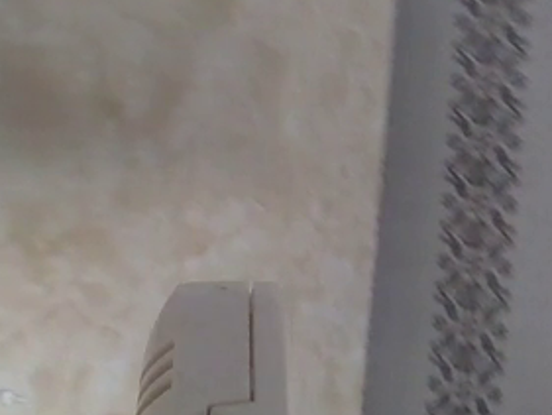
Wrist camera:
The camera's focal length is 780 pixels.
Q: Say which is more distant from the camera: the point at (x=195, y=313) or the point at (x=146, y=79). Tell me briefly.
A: The point at (x=146, y=79), I'd say.
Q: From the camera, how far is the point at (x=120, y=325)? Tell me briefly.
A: About 41.3 centimetres from the camera.
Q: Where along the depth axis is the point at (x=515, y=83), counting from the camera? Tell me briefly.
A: 75.8 centimetres, roughly.
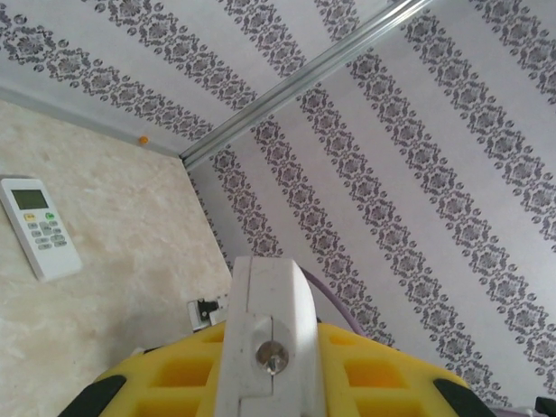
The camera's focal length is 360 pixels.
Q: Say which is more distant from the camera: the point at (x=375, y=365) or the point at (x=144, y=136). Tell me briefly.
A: The point at (x=144, y=136), I'd say.
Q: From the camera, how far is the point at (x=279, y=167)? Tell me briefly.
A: About 85.0 centimetres from the camera.
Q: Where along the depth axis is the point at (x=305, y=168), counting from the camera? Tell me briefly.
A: 82.5 centimetres, roughly.
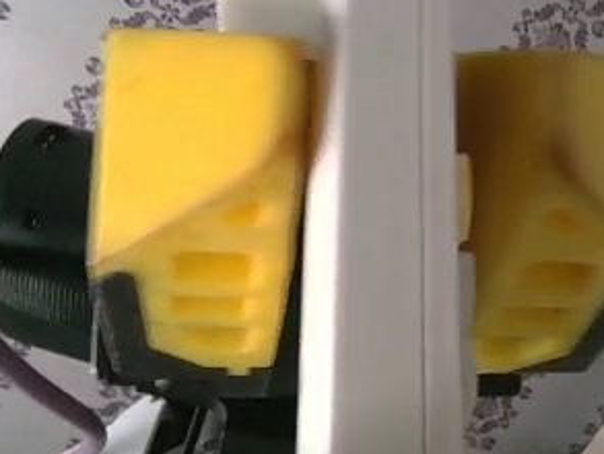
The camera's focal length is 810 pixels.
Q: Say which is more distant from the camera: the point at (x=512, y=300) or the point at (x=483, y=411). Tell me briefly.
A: The point at (x=483, y=411), I'd say.
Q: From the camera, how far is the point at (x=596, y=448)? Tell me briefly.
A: About 65.2 centimetres from the camera.
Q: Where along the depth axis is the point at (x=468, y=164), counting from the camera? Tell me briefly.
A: 10.5 centimetres, roughly.
